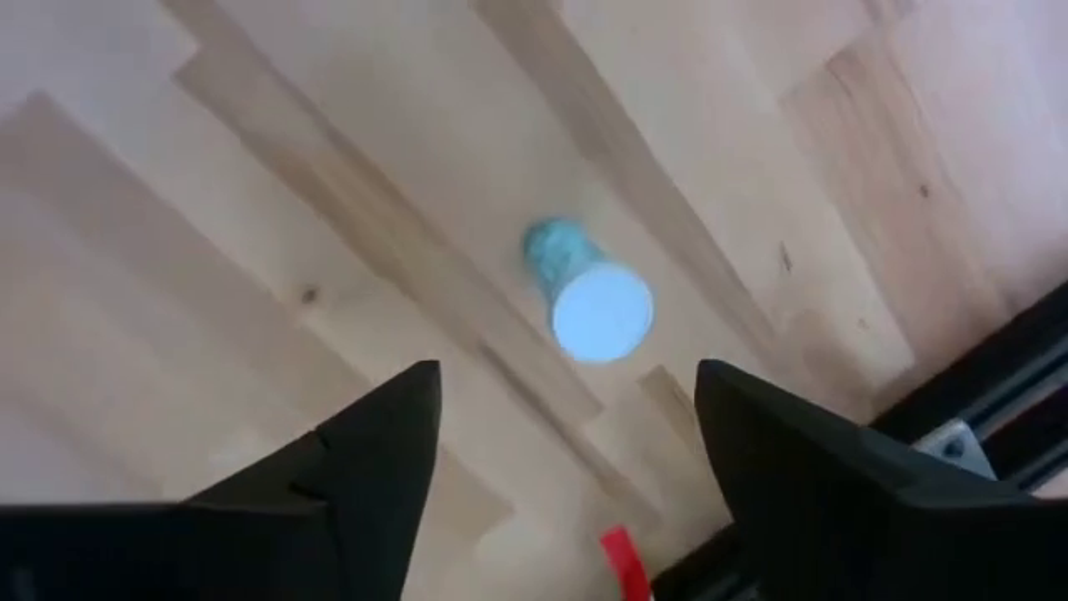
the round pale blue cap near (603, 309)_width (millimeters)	26
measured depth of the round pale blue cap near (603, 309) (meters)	0.139
